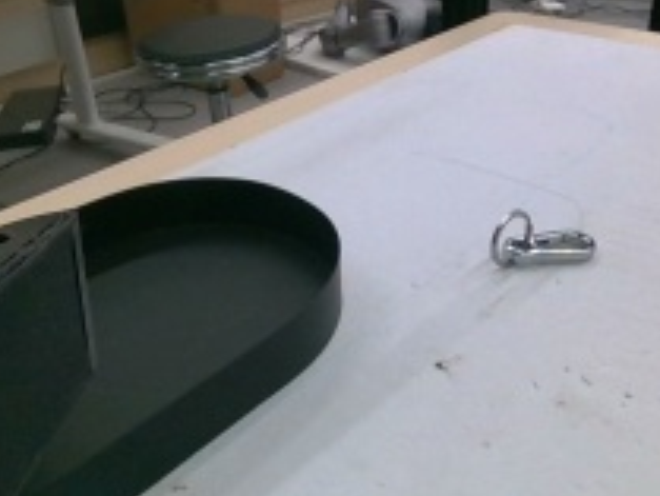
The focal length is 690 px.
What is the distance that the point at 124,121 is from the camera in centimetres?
228.0

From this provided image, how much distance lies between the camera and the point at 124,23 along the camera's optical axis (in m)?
2.617

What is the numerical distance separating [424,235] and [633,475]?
0.172 m

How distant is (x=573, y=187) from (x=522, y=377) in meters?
0.173

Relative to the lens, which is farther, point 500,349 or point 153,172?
point 153,172

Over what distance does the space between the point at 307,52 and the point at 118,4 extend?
744 mm

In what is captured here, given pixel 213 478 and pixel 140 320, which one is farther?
pixel 140 320

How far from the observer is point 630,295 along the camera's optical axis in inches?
12.82

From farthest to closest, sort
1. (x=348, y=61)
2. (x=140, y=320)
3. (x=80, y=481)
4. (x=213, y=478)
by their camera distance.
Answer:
(x=348, y=61)
(x=140, y=320)
(x=213, y=478)
(x=80, y=481)

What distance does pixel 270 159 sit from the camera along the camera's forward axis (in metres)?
0.472

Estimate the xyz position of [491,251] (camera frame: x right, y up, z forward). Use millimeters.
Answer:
(85, -1, 360)

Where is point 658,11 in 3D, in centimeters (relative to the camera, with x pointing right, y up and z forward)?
(102.6, 73.8, 205.7)

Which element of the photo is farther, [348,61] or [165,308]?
[348,61]

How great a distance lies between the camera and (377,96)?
562mm

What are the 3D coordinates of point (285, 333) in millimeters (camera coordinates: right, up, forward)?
(-17, -33, 276)

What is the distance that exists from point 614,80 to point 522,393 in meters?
0.388

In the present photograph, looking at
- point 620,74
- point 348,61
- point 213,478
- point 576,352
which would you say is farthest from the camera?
point 348,61

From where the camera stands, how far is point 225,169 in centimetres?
46.4

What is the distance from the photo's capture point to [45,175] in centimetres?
197.1

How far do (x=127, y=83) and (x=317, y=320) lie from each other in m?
2.521

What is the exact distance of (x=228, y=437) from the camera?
26.7cm

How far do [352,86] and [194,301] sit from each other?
36.0 centimetres

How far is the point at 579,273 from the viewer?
0.343m
